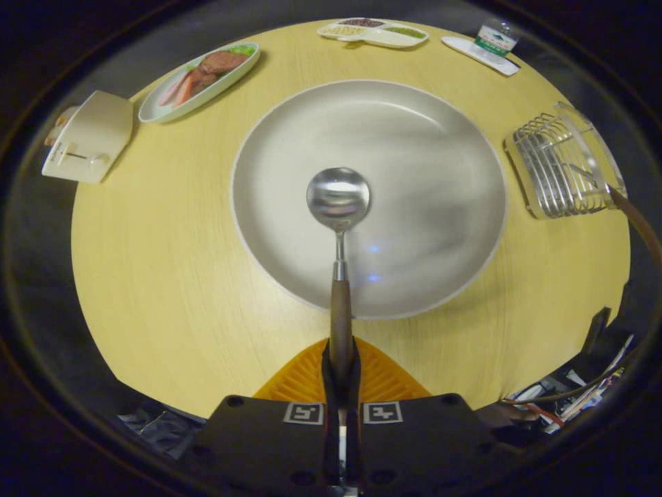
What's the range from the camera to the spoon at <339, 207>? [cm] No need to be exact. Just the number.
15
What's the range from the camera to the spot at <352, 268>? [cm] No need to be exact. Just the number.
16
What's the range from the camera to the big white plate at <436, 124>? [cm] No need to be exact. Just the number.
15
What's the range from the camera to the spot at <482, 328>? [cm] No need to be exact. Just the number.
15
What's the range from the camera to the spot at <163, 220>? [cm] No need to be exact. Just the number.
19
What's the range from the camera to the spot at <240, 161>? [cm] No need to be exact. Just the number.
15
